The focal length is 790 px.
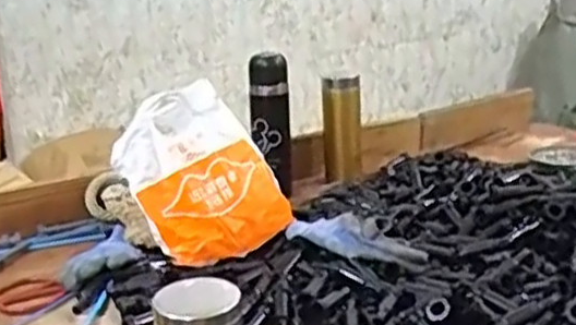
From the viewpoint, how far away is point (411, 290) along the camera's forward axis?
0.87 m

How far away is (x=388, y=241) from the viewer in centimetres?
96.8

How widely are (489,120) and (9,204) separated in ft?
2.88

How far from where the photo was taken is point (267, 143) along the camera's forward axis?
1.23 metres

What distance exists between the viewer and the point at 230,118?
1.08 m

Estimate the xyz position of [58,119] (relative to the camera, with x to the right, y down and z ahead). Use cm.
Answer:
(-75.8, -14.3, 255.6)

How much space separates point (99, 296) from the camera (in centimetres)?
93.7

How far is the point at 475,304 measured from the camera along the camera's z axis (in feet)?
2.59

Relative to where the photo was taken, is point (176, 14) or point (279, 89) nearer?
point (279, 89)

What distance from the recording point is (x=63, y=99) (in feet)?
8.40

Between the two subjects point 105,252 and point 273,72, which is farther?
point 273,72

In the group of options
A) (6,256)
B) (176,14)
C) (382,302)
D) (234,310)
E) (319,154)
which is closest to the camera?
(234,310)

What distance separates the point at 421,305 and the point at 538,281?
118mm

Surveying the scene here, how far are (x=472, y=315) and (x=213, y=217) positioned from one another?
13.69 inches

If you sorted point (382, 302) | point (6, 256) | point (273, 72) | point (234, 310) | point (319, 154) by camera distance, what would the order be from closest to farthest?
point (234, 310) < point (382, 302) < point (6, 256) < point (273, 72) < point (319, 154)

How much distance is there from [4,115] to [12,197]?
1.51 meters

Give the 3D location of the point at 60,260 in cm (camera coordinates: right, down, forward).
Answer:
(-30.1, 12.9, 102.3)

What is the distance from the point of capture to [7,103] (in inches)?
97.20

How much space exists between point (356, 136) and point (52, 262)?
53.9 cm

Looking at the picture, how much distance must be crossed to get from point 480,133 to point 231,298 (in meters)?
0.92

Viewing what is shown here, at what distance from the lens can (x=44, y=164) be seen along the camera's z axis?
2304mm

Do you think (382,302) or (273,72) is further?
(273,72)

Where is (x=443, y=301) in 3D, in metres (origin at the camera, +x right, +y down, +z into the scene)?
(0.156, 0.140, 0.802)
